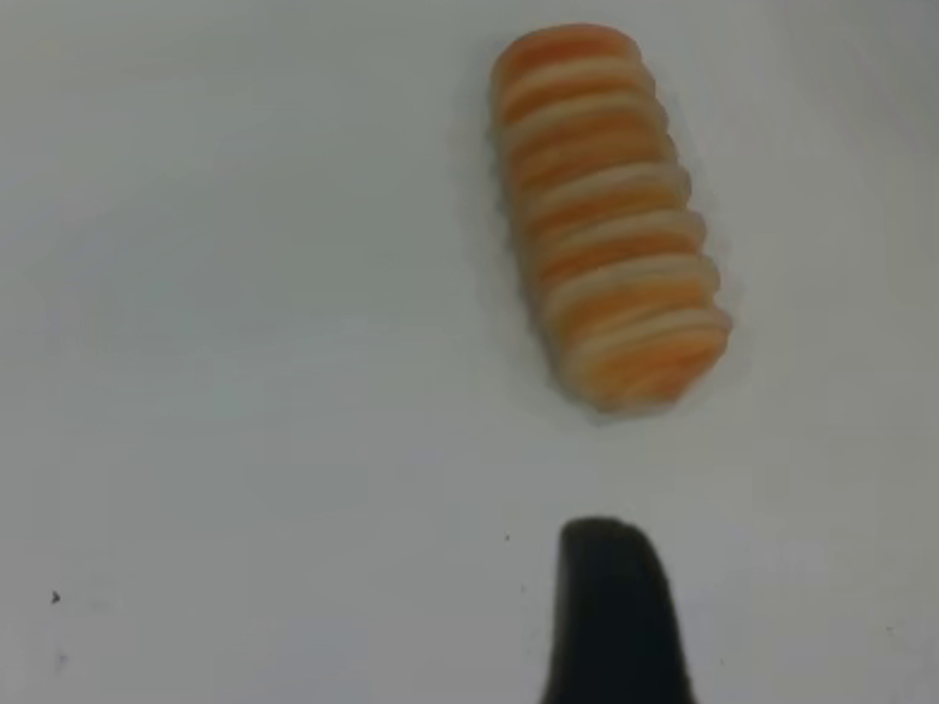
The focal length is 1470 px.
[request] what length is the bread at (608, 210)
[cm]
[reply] 15
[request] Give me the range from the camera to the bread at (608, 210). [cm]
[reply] 51
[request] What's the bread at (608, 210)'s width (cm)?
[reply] 6
